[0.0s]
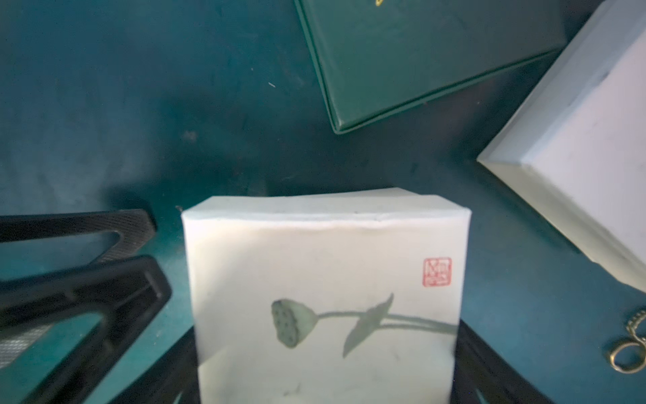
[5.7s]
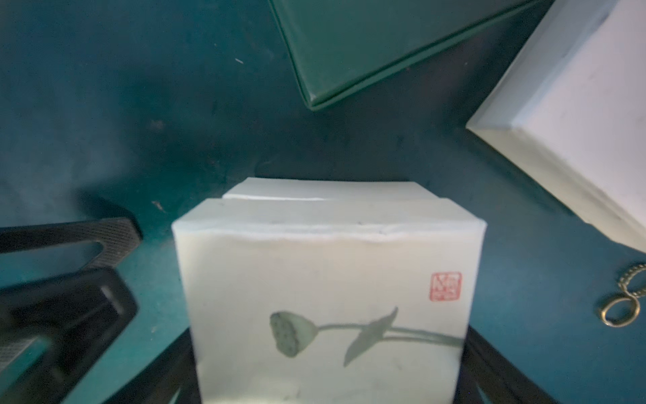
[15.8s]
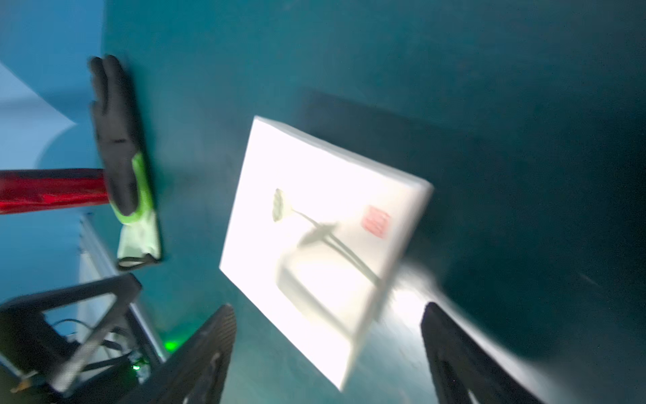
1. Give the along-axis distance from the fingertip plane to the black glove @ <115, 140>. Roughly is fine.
197 mm
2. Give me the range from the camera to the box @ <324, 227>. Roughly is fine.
98 mm
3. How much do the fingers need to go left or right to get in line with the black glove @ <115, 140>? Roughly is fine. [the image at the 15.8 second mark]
243 mm left
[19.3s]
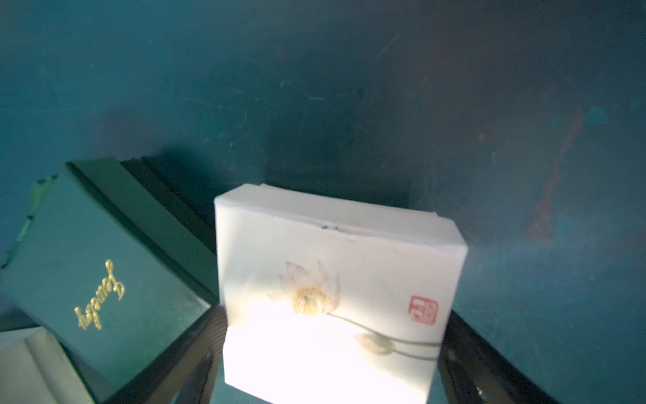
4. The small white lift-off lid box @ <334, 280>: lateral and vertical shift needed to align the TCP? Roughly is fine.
4 mm right; 27 mm up
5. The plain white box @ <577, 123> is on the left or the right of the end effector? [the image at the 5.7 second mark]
Right
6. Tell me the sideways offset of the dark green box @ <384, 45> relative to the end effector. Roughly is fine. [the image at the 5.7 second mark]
19 mm right
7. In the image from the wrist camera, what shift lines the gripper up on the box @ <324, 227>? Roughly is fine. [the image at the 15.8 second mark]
1 mm right; 33 mm up
